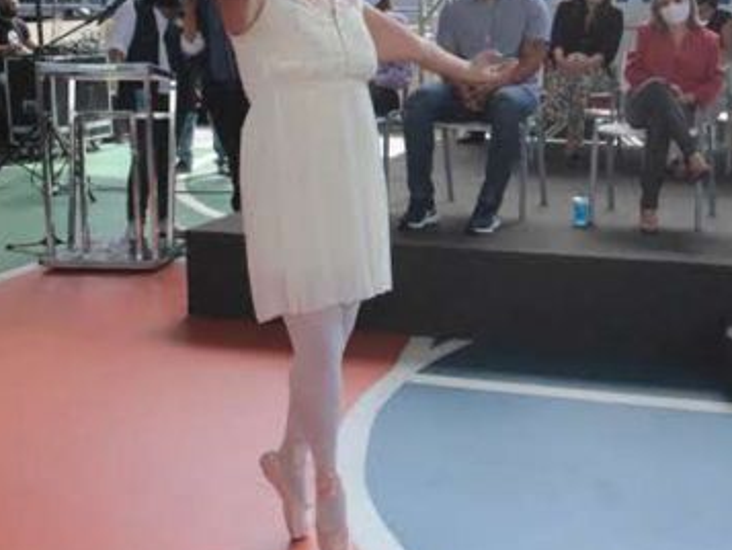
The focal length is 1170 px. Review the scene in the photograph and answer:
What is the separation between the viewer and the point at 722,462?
3.39m

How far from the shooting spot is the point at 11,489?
11.2 ft

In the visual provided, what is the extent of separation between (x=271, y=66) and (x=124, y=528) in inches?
52.7

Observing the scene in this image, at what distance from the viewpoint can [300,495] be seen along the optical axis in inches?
118

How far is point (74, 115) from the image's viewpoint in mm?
5715

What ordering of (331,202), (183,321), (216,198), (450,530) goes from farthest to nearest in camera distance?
(216,198), (183,321), (450,530), (331,202)

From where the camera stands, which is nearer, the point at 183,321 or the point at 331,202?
the point at 331,202

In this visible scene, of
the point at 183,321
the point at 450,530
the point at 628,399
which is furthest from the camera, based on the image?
the point at 183,321

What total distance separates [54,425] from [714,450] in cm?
207

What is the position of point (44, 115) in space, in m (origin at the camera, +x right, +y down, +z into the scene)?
(-1.56, -0.78, 5.97)

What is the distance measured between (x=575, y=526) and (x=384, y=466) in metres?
0.66

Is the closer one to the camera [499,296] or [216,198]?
[499,296]

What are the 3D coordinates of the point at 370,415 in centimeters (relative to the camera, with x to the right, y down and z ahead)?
(2, 46, 388)

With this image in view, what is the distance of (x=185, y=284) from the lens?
5564 millimetres

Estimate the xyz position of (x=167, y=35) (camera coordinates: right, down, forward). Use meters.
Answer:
(-1.24, -1.51, 7.60)

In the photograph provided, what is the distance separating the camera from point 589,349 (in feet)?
14.5

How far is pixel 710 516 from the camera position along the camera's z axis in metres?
3.04

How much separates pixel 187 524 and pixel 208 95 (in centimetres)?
323

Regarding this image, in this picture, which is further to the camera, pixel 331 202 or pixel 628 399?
pixel 628 399

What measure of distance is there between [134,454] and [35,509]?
407 mm

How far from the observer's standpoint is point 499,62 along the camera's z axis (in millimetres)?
3141

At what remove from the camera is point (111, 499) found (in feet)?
10.9

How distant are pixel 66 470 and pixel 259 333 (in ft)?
4.57
